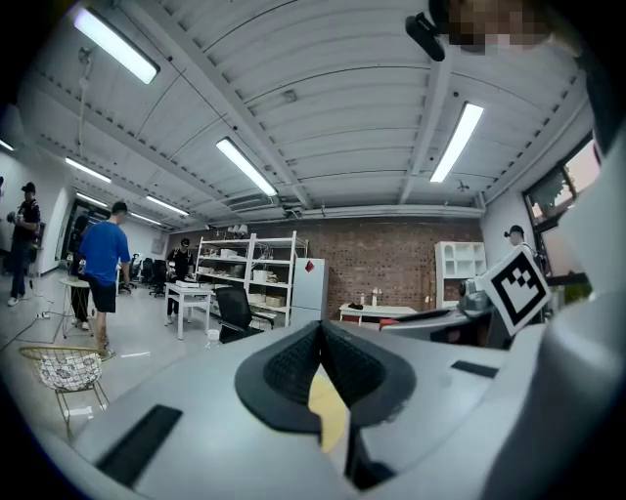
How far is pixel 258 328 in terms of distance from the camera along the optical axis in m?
2.42

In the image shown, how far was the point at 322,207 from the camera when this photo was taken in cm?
282.0

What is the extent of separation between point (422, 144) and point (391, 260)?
1.98 meters

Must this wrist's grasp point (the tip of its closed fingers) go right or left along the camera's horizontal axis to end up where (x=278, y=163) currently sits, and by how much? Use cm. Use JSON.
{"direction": "left", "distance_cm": 52.9}

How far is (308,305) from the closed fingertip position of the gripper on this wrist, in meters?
2.37

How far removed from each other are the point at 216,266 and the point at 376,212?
4421 millimetres

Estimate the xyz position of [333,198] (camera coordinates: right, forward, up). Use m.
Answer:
(0.389, 3.058, 1.057)

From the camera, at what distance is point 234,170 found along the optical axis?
89.19 inches

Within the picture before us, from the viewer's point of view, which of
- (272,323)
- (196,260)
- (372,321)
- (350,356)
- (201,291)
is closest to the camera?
(350,356)

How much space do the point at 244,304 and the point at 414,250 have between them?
2972 millimetres

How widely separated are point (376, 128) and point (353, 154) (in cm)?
51.1

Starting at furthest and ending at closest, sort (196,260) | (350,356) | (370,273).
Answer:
(196,260) → (370,273) → (350,356)

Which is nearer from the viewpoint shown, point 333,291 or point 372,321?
point 372,321

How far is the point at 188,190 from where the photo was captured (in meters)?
2.78

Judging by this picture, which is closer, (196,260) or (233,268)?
(233,268)

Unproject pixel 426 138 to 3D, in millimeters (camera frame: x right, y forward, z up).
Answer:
(1241, 1171, 1220)

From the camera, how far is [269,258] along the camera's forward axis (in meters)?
2.97

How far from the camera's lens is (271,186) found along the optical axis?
2139mm

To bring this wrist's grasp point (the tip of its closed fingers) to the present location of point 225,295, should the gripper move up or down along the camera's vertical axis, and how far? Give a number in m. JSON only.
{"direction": "down", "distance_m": 0.474}

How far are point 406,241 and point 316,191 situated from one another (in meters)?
2.03

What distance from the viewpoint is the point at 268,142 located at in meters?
1.63

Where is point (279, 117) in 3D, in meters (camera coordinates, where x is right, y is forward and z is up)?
(-0.411, 1.354, 1.511)

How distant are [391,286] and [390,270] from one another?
0.31 m

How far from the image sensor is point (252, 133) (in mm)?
1361

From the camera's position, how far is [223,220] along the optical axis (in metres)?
4.35

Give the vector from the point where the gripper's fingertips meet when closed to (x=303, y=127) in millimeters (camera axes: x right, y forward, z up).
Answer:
(-143, 1380, 1513)

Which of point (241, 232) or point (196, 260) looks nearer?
point (241, 232)
